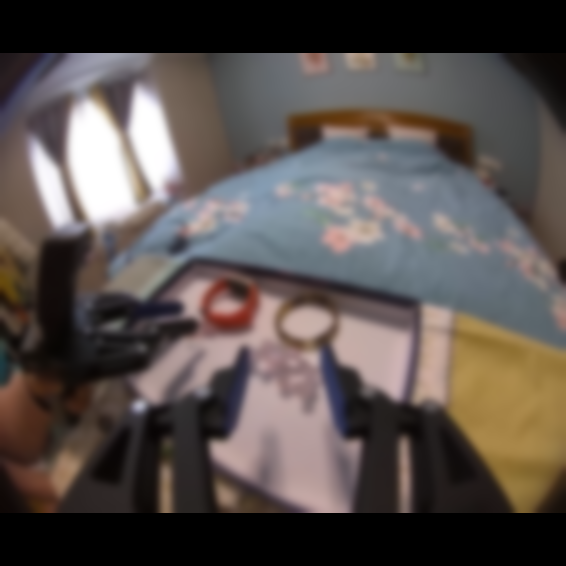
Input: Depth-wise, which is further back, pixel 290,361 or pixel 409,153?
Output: Pixel 409,153.
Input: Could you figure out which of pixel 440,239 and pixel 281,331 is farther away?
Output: Pixel 440,239.
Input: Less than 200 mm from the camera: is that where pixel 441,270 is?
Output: No.
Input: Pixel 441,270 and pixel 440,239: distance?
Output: 168 mm.
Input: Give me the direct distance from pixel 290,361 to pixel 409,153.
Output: 1687 mm.
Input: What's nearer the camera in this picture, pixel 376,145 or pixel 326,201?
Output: Pixel 326,201.
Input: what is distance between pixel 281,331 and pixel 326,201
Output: 462 mm.
